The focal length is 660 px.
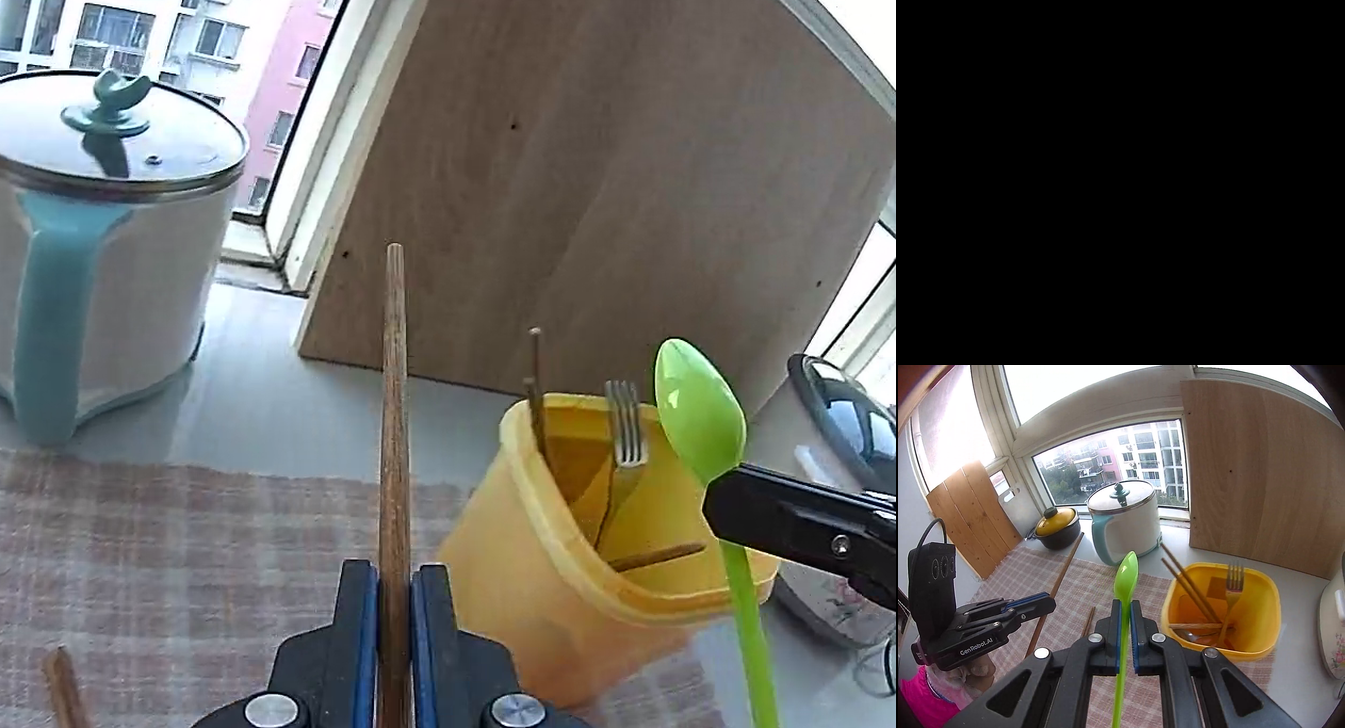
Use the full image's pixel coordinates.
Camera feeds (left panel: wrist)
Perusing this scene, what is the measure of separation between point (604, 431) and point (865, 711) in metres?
0.437

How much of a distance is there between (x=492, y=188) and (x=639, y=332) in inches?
8.25

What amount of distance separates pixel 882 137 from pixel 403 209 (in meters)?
0.527

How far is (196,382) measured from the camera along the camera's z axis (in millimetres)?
404

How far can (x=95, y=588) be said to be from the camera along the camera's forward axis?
263 millimetres

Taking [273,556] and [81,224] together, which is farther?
[273,556]

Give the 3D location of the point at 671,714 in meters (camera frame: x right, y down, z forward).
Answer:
(0.148, 0.219, 0.359)

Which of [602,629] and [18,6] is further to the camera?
[18,6]

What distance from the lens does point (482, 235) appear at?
18.56 inches

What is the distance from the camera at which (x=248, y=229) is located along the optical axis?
0.538 m

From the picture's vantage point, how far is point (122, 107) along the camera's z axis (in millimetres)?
298

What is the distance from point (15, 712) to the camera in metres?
0.199

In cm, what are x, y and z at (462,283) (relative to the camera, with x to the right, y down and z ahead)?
(1.1, -6.0, 48.8)

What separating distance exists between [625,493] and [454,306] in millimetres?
225

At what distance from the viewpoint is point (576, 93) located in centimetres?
43.4

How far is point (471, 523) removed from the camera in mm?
291

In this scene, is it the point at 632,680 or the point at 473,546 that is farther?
the point at 632,680
